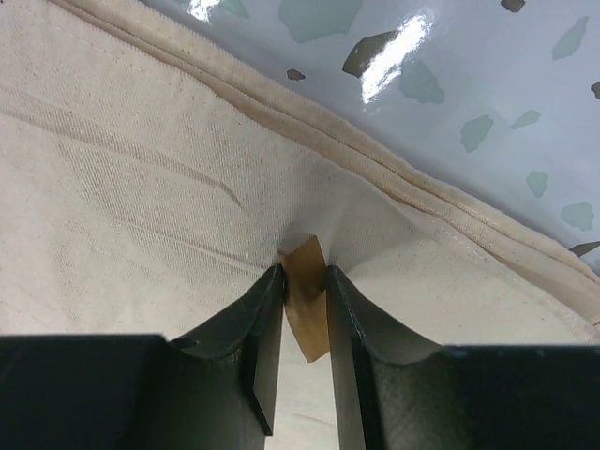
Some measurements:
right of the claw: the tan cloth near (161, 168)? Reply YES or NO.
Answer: NO.
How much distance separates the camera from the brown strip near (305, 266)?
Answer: 141 millimetres.
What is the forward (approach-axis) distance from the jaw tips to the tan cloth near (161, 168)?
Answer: 10 millimetres.
